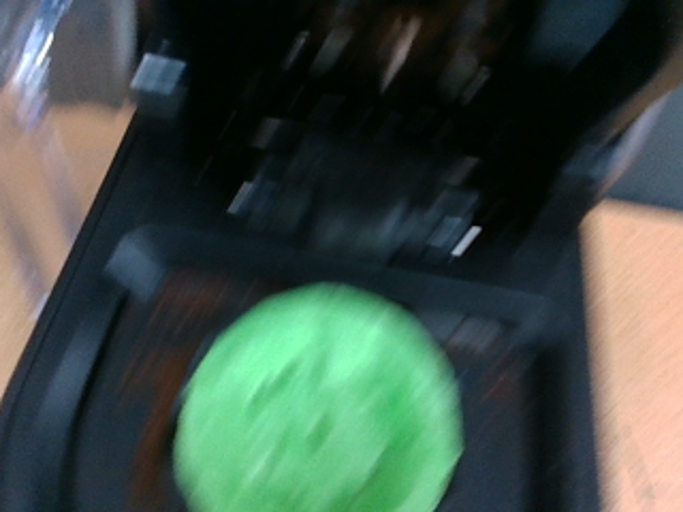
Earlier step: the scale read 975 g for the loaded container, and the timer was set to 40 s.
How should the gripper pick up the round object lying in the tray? Close the gripper gently on opposite edges of it and lift straight up, once the view is steady.
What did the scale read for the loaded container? 975 g
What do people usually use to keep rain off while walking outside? An umbrella
Which one's nearer, the surface at column 75, row 150 or the surface at column 370, row 308? The surface at column 370, row 308
From the camera, how far is the surface at column 547, row 464? In inches, please. Around 5.4 inches
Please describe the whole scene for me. The photo is badly blurred by motion and shows a bright round object on a dark, tray-like surface with some reddish-brown patches. Dark machinery fills the top of the view, and a light wood-coloured surface shows on both sides. Something clear and shiny is at the upper left.
is the surface at column 547, row 248 more distant from the lens than the blurred green disc located at column 316, row 421 Yes
Which one is closer to the lens, the surface at column 639, row 244 or the surface at column 515, row 453, in this image? The surface at column 515, row 453
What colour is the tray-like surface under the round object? Black
